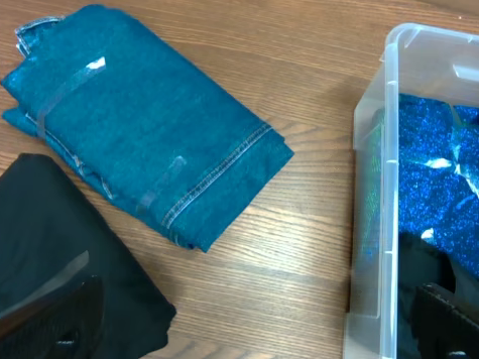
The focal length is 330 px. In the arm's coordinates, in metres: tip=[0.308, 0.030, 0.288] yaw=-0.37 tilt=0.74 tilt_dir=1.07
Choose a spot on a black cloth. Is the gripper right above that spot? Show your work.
Black cloth: pixel (31, 228)
Spot straight below the gripper: (228, 277)
Error right in the image ≈ -0.199 m
Error up in the image ≈ 0.045 m
Image right, in the arm's axes = (cos(yaw), sin(yaw)) = (cos(-0.37), sin(-0.37)) = (0.932, -0.362)
Image up, in the arm's axes = (-sin(yaw), cos(yaw)) = (0.362, 0.932)
Move = error right · image right + error up · image up = -0.199 · (0.932, -0.362) + 0.045 · (0.362, 0.932) = (-0.169, 0.114) m
New position = tip + move = (0.308, 0.030) + (-0.169, 0.114) = (0.139, 0.144) m
Distance to move = √((-0.169)² + 0.114²) = 0.204 m
Lined up (within 0.02 m)? 0.204 ≥ 0.02, so no
